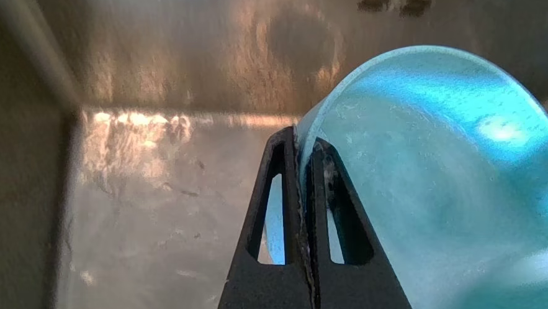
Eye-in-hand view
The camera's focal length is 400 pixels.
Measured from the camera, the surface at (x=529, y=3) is 30 cm away.
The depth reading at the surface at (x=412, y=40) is 33 cm.
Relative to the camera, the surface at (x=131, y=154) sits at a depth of 38 cm.
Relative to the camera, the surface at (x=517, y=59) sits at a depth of 36 cm.
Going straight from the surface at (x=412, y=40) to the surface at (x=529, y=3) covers 8 cm.
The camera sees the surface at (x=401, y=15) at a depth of 30 cm.
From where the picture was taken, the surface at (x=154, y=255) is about 36 cm away.
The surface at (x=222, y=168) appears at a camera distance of 40 cm.
